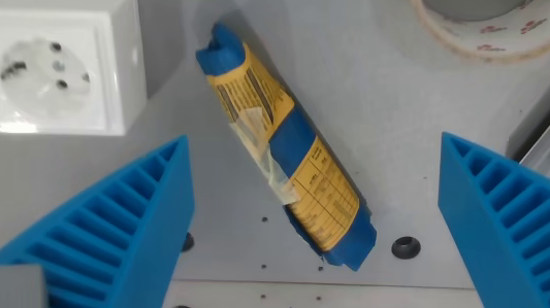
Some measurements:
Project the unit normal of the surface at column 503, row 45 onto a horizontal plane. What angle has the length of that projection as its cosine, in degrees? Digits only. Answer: 2
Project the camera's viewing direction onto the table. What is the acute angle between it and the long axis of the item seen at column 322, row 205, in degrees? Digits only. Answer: 37
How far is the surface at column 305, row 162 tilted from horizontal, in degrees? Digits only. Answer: 50
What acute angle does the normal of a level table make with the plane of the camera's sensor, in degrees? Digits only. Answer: 62
